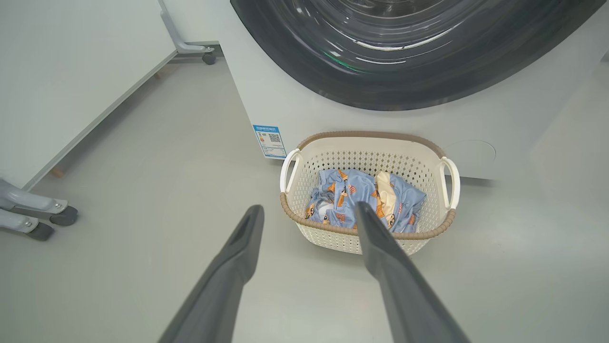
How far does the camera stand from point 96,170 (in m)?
0.755

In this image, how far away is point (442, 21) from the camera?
0.329 meters

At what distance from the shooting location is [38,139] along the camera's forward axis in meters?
0.659

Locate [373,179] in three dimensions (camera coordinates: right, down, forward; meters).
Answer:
(0.148, 0.030, 0.507)

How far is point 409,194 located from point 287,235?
269 millimetres

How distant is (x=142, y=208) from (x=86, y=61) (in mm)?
537

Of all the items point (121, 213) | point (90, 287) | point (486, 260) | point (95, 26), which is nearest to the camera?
point (486, 260)

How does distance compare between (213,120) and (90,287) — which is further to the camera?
(213,120)

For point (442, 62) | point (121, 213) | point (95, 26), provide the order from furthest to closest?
point (95, 26) → point (121, 213) → point (442, 62)

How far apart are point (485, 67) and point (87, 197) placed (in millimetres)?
988

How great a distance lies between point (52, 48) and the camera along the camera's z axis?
0.642 metres

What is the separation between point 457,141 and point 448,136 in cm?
2.1

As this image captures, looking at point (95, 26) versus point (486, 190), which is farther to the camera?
point (95, 26)

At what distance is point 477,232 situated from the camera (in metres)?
0.466

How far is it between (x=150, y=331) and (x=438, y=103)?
25.46 inches

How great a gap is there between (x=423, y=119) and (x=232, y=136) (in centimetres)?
55.2

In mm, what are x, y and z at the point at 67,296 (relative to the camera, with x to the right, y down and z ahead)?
(-529, 292, 500)

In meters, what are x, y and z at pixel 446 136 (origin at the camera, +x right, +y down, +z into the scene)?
(0.272, -0.056, 0.450)

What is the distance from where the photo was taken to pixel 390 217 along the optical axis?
0.455 m

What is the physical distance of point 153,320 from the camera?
446 millimetres

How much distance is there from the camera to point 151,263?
0.525 meters

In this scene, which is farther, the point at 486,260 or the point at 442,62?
the point at 486,260

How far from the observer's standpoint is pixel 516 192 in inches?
20.05
